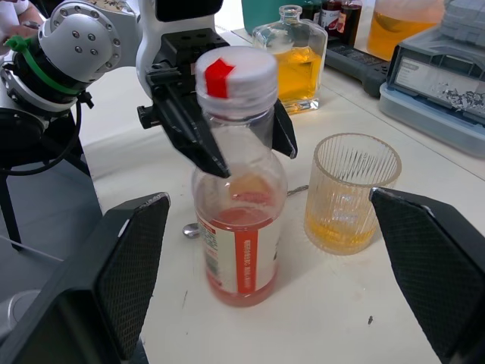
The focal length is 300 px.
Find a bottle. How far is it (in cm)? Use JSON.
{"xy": [243, 136], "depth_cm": 14.8}
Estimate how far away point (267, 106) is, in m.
0.141
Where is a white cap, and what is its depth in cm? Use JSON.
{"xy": [236, 77], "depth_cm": 12.7}
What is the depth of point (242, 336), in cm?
22.7
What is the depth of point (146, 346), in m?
0.223
